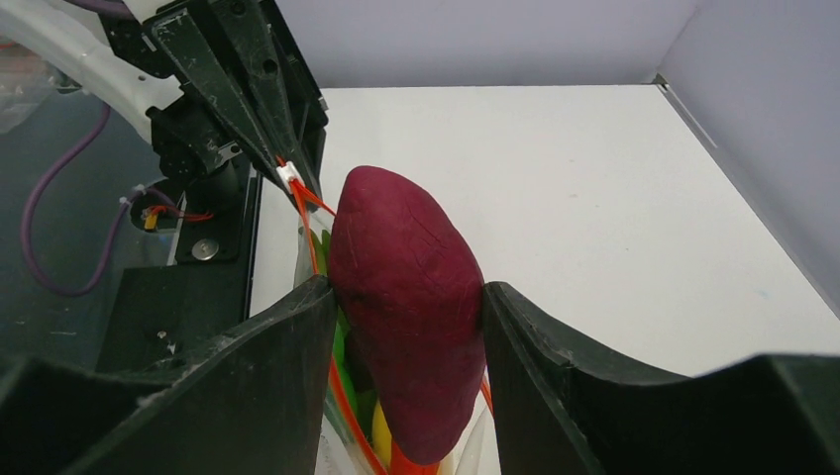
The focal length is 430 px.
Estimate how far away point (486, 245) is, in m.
0.544
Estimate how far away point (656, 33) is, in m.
0.770
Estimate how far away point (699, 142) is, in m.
0.706
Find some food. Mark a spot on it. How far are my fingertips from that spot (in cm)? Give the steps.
Where the fingertips would meet: pixel (409, 288), depth: about 14.9 cm
Food: pixel (406, 279), depth: about 12.5 cm
Forward = object depth - fingertip depth = 12.5 - 14.9 = -2.4 cm
Right of the fingertips: about 0.0 cm
Down from the fingertips: about -0.5 cm
Distance = sqrt(forward^2 + right^2 + down^2) = sqrt((-2.4)^2 + 0.0^2 + (-0.5)^2) = 2.5 cm
